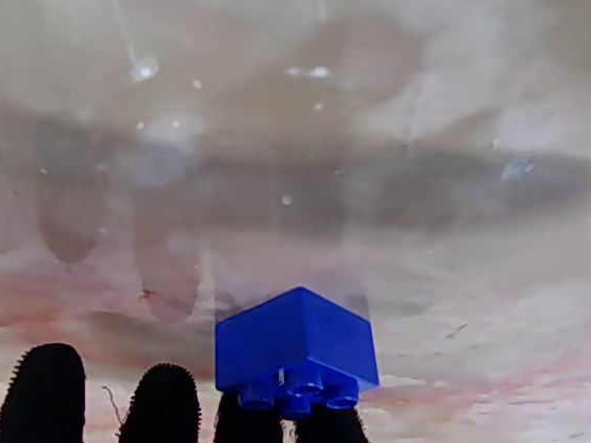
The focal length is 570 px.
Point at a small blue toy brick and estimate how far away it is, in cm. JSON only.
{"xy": [293, 345], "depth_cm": 12.7}
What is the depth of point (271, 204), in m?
0.119
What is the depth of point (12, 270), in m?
0.138
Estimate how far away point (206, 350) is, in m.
0.184
